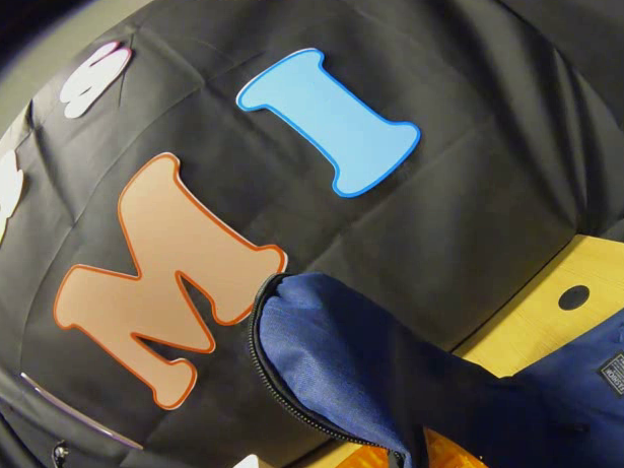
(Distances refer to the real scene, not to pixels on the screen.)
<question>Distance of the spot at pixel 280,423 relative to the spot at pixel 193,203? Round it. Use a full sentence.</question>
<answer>The Euclidean distance from the spot at pixel 193,203 to the spot at pixel 280,423 measures 0.43 meters.</answer>
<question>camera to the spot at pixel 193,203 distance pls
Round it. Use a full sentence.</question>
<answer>The z-distance from the camera to the spot at pixel 193,203 is 0.46 meters.</answer>
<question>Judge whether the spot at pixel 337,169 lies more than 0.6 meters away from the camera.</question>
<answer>No</answer>
